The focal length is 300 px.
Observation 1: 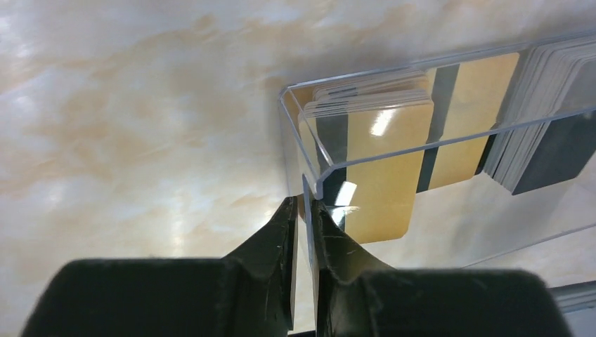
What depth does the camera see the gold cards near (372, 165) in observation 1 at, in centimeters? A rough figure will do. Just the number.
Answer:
15
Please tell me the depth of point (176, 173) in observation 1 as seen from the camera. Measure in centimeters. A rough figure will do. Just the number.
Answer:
15
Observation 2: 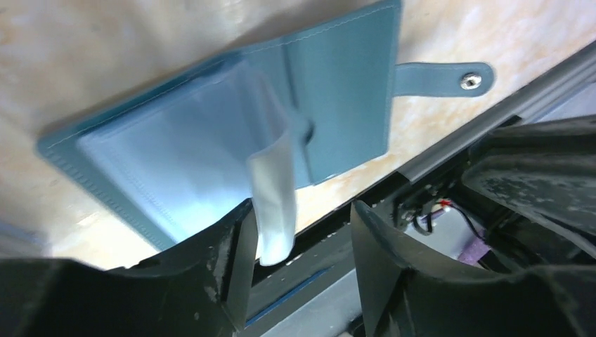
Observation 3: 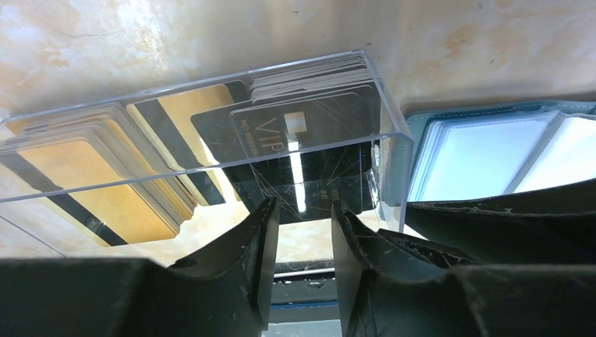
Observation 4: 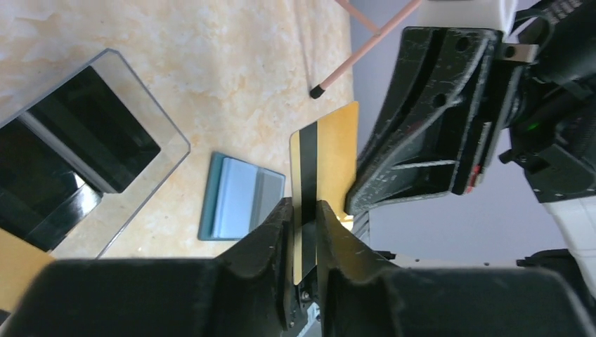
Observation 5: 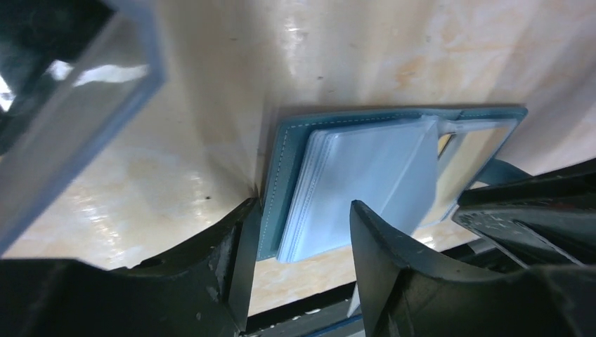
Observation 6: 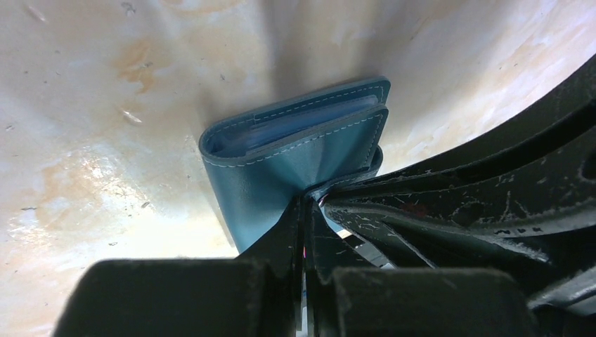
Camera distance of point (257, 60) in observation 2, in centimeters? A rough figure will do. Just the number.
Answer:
13
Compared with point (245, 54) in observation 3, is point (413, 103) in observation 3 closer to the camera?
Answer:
No
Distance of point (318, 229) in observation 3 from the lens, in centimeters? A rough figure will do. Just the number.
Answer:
25
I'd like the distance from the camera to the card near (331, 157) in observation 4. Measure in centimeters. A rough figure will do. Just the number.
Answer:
14
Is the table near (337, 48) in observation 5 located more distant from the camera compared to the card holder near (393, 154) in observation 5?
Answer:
No
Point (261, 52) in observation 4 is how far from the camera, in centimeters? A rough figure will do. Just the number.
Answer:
44
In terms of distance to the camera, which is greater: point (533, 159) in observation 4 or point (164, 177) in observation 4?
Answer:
point (164, 177) in observation 4
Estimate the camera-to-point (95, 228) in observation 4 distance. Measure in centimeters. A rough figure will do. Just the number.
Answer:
25
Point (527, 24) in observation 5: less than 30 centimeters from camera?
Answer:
Yes
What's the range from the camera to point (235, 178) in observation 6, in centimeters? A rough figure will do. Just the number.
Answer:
11
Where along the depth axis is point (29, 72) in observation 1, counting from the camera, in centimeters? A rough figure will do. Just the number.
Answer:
11
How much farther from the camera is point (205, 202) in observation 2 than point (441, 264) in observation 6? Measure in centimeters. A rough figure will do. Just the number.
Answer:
5
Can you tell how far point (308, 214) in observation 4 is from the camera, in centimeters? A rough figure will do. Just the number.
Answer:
14
